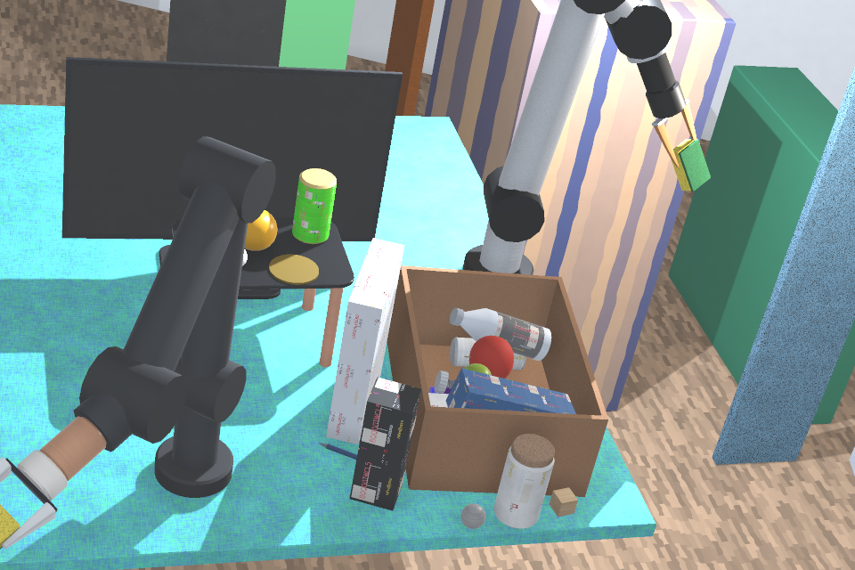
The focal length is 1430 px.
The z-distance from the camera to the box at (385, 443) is 2.22 m.
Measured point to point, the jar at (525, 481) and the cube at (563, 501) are 0.12 m apart.
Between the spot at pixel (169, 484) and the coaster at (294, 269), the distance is 0.44 m.
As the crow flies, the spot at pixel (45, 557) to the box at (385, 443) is 0.53 m.
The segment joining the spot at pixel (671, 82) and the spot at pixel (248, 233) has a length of 0.85 m.
